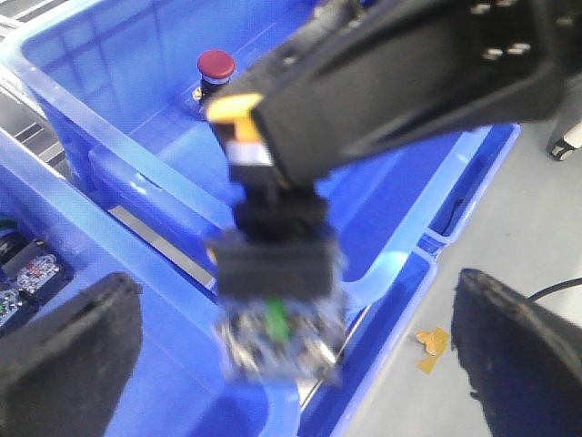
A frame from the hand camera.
At what distance from the camera does the spot at x=40, y=373 appear? Round it. Answer: ~7 cm
Of the two, the spot at x=273, y=416 and the spot at x=323, y=222, which is closest to the camera? Answer: the spot at x=323, y=222
Of the two, the spot at x=316, y=166 and the spot at x=480, y=258, which is closest to the camera? Answer: the spot at x=316, y=166
Work out how far the spot at x=471, y=309 is from the camera's viewpoint. Round it. Answer: ~9 cm
So how far away from us is the spot at x=406, y=129 in this picture? Round it. Answer: ~11 cm
I need the actual distance from the spot at x=480, y=258 to the spot at x=40, y=373, not the on-screen one. Round it. Answer: ~147 cm
If you measured straight from the spot at x=316, y=166 to the spot at x=273, y=416 with a ruler, what would you get? Round it. Answer: ~18 cm
